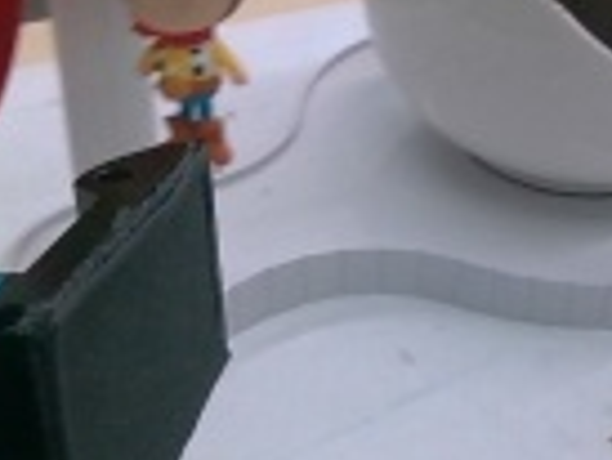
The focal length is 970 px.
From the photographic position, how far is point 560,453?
223 millimetres

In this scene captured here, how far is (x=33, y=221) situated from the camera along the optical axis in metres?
0.29

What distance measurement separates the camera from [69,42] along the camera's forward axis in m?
0.21

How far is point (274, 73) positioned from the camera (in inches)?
13.77

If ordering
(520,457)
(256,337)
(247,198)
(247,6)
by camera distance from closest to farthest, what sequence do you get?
1. (520,457)
2. (256,337)
3. (247,198)
4. (247,6)

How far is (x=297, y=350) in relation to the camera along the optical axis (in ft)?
0.82

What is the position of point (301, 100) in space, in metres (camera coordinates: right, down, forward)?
(-0.001, -0.043, 0.328)

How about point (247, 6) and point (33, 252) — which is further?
point (247, 6)

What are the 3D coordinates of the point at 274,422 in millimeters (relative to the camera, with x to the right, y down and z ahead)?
(-6, 45, 232)

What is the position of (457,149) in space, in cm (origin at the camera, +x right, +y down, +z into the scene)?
(4.9, -2.6, 30.5)

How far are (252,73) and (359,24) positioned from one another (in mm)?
79

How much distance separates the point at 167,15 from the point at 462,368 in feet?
0.39

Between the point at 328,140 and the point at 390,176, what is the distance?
0.093ft

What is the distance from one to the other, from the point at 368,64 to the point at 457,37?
11.3 cm

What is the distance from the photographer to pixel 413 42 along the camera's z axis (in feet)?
0.84

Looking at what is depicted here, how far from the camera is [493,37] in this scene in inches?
9.30

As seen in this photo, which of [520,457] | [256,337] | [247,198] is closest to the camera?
[520,457]

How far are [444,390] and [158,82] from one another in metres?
0.10

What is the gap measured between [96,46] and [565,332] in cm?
13.8

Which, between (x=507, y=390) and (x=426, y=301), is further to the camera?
(x=426, y=301)

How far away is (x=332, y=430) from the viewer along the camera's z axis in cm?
23.0

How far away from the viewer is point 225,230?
27.0 cm

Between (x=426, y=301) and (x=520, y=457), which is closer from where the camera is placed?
(x=520, y=457)
